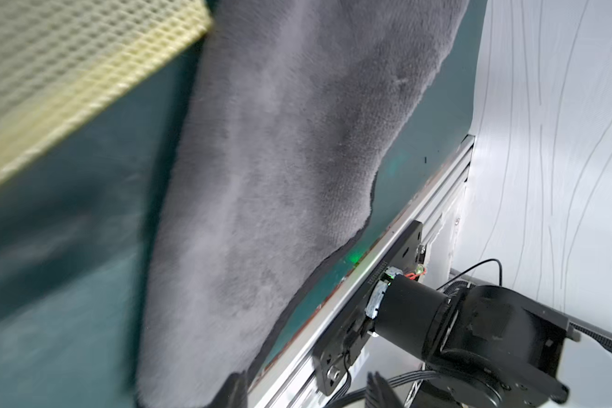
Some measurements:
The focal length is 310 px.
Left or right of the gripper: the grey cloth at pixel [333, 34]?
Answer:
right
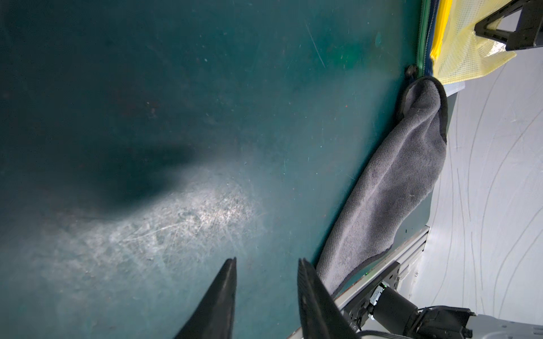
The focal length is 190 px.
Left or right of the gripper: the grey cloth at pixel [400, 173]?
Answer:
right
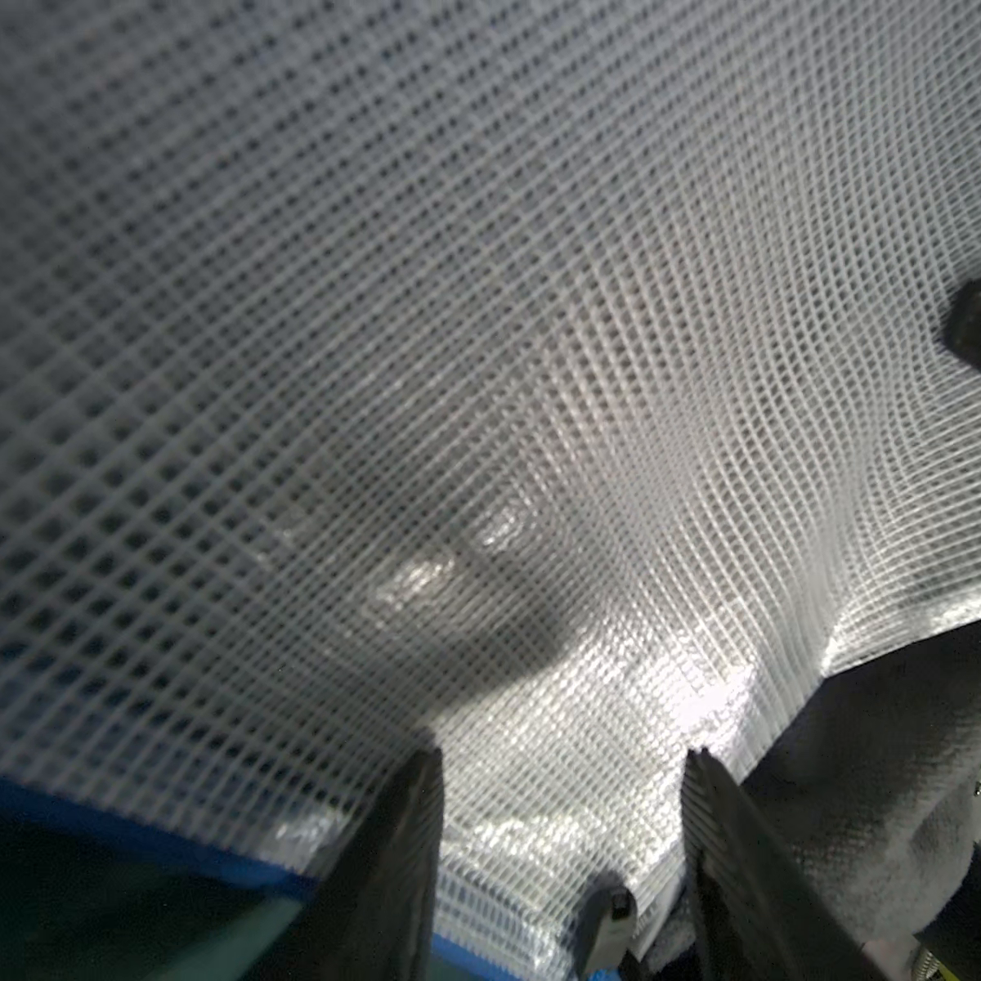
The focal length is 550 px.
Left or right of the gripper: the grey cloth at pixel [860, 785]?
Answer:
right
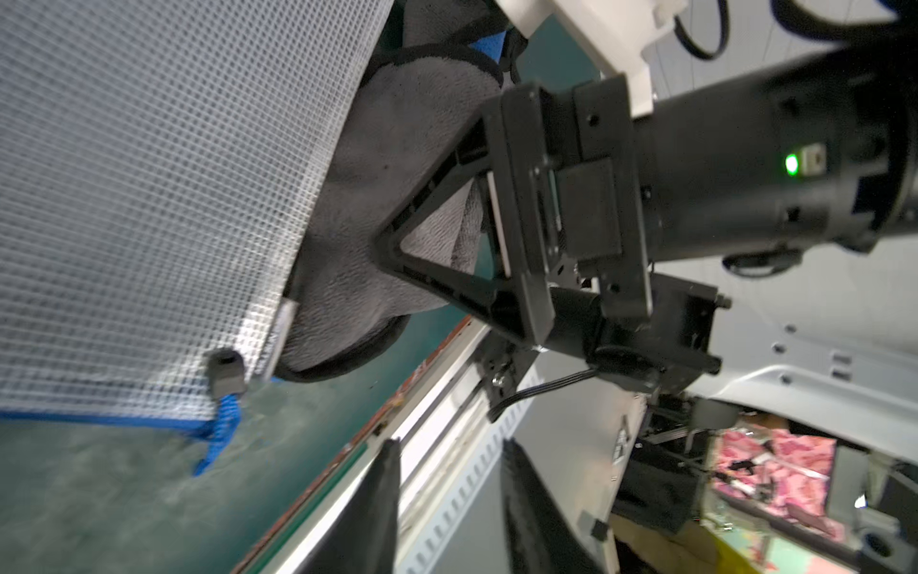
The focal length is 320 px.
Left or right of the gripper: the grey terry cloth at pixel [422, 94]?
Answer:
left
